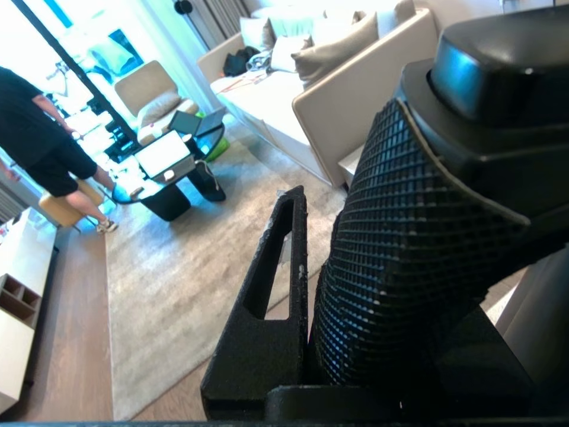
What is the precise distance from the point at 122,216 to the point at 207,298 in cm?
192.4

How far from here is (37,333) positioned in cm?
288.7

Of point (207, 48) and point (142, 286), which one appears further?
point (207, 48)

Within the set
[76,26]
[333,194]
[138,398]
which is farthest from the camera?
[76,26]

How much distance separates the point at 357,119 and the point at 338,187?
37.7 cm

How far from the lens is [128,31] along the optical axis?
406.8 centimetres

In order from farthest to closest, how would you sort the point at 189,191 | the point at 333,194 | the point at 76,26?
the point at 76,26 > the point at 189,191 > the point at 333,194

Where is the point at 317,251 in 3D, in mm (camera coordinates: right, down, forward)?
(176, 199, 1985)

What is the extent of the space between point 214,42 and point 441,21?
286.8 cm

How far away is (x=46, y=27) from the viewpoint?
389.9cm

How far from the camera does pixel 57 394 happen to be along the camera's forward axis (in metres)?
2.228

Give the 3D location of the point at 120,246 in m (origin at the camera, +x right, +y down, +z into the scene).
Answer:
(-1.355, 0.274, 3.253)

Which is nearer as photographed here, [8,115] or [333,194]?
[333,194]

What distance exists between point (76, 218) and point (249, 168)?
1849mm

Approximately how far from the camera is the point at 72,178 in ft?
10.833

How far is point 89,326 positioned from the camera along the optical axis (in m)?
2.589

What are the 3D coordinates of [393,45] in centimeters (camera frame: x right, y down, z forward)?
(52.6, -80.6, 181.0)

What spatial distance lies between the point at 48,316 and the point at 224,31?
3114mm

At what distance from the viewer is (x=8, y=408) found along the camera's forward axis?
2361 mm

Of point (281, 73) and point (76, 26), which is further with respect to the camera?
point (76, 26)

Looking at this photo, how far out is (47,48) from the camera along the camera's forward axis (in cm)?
395.7

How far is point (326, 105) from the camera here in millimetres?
1811

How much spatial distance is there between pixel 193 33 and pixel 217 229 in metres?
2.401
